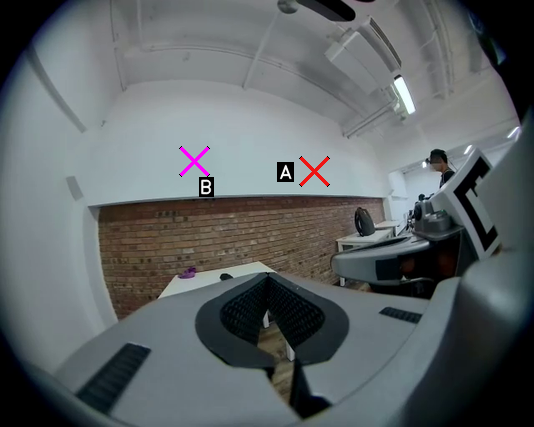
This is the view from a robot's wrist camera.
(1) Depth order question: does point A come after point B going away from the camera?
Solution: Yes.
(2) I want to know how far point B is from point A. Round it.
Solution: Around 1.4 m.
